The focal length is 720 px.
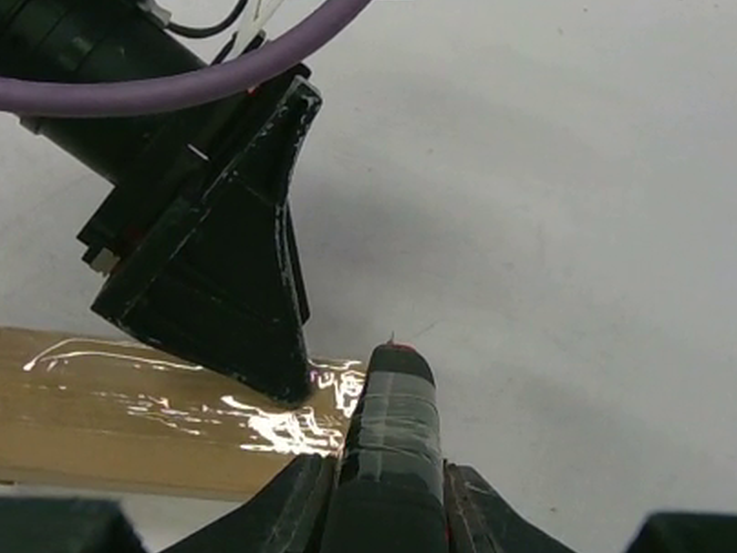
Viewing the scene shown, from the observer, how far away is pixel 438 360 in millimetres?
372

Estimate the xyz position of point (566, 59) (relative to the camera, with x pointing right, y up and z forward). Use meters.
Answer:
(0.127, 0.139, 0.449)

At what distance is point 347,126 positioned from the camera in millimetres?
425

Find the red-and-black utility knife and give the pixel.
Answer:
[391, 524]

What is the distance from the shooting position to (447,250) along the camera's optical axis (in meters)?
0.395

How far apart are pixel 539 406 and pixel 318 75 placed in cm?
23.5

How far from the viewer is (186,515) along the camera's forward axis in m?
0.342

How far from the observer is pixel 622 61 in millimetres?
449

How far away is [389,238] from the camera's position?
1.302ft

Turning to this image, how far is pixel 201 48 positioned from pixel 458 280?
218 millimetres

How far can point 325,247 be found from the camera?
39.4 cm

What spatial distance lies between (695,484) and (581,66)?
0.254 meters

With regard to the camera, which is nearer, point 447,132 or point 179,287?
point 179,287

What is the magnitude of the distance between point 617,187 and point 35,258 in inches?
12.93

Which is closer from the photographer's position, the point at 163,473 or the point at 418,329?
the point at 163,473

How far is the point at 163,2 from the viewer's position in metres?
0.460

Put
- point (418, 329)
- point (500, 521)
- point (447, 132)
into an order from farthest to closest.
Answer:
point (447, 132) → point (418, 329) → point (500, 521)

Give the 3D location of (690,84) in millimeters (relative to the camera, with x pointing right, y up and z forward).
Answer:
(205, 122, 443)
